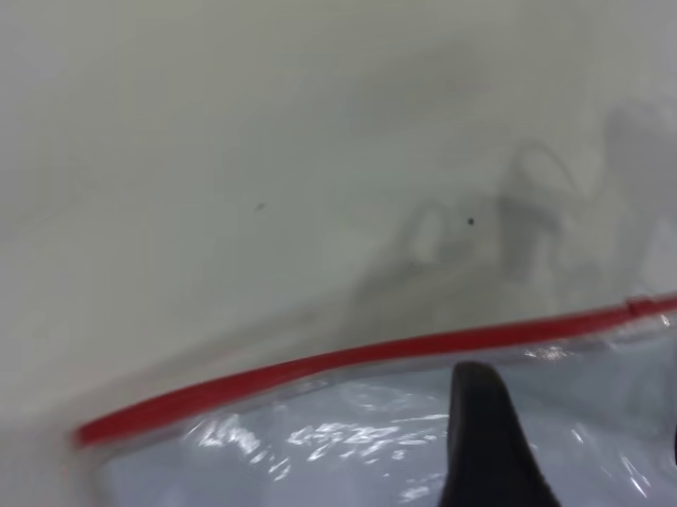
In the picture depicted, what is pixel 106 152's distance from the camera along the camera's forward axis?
336 mm

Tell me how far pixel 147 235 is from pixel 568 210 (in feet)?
0.92

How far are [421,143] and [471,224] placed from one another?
0.200ft

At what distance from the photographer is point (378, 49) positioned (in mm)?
419

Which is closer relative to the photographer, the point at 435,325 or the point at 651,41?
the point at 435,325

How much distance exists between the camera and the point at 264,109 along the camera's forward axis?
0.38 metres

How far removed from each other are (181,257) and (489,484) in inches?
10.82

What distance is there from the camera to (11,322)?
0.30 m

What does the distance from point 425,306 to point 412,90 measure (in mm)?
142

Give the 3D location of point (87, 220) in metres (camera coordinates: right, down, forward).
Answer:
(-0.128, -0.020, 0.324)

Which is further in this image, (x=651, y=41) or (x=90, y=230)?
(x=651, y=41)

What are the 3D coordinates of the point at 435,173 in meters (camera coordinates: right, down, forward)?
(0.057, -0.056, 0.412)

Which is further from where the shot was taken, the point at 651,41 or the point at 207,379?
the point at 651,41

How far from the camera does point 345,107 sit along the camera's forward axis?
39.9cm

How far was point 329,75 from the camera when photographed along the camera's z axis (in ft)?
1.31

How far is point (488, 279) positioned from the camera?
405 mm

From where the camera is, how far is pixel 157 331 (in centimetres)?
32.3

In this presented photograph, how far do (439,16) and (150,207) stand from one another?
24.1 centimetres

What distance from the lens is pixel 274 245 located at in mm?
358

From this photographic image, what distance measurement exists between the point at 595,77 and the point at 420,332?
25.5 cm

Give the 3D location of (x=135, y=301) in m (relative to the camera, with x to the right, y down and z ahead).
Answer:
(-0.104, 0.020, 0.322)
